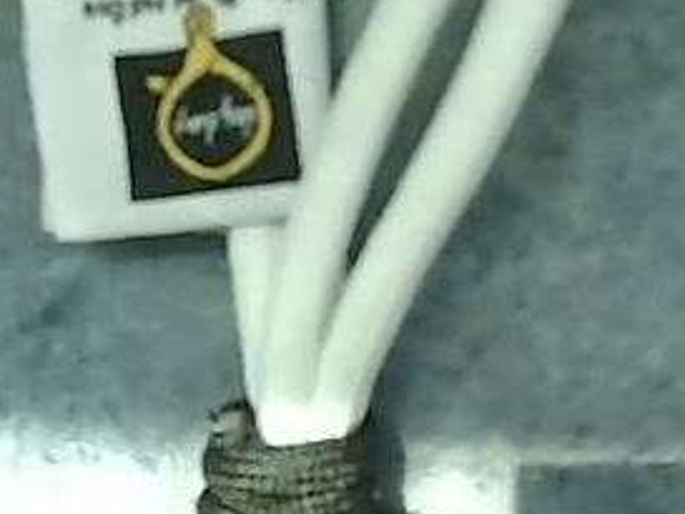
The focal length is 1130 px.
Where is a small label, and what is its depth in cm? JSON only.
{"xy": [176, 43], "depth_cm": 10.7}
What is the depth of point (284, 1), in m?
0.105
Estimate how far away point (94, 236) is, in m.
0.112
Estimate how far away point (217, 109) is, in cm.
10.8
